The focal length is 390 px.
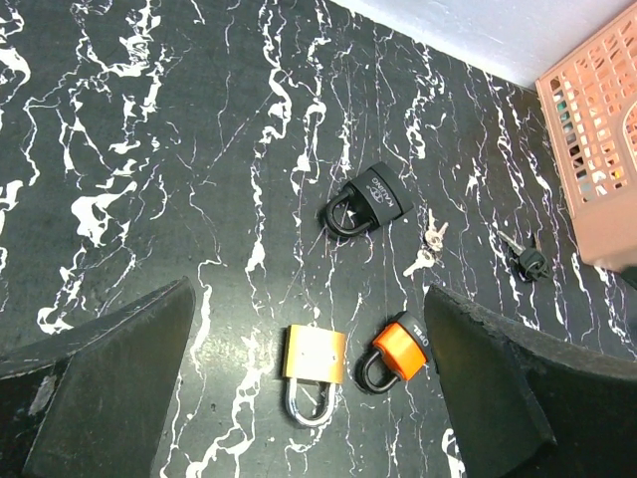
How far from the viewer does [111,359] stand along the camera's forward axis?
0.091m

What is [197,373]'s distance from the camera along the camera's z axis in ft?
0.899

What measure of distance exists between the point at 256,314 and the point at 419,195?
0.229 m

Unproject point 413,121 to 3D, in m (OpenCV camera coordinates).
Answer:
(0.123, -0.144, 0.469)

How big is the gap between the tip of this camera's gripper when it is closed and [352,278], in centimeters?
21.0

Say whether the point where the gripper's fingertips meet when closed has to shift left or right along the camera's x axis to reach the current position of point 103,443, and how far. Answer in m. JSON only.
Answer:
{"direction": "left", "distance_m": 0.045}

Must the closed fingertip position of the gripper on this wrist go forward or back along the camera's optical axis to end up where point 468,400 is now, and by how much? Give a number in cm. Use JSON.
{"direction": "back", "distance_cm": 4.4}

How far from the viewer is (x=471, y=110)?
0.529 metres

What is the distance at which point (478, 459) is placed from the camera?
99 millimetres

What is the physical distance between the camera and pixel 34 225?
26.4 centimetres

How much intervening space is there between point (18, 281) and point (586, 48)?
2.427ft

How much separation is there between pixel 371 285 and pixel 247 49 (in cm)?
27.1

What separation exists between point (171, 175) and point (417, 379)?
275 mm

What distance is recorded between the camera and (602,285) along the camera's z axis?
1.681 ft

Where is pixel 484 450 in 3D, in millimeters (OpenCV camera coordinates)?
(43, 52, 95)

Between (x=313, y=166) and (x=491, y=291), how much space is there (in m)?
0.235

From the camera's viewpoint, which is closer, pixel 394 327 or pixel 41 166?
pixel 41 166

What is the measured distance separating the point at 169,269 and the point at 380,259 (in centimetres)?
19.2

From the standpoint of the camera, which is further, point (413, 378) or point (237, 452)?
point (413, 378)

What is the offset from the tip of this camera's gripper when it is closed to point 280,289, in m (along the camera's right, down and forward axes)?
(-0.024, 0.020, 0.173)

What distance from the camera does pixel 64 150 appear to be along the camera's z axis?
289 millimetres

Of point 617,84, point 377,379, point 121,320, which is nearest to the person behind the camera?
point 121,320

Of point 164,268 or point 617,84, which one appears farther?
point 617,84

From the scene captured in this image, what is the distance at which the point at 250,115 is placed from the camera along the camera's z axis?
372 millimetres

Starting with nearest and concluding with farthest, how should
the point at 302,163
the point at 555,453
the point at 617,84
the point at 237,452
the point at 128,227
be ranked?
the point at 555,453, the point at 237,452, the point at 128,227, the point at 302,163, the point at 617,84

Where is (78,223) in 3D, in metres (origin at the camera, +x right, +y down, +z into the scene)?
(-0.166, -0.013, 0.276)

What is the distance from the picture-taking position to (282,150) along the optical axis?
0.372m
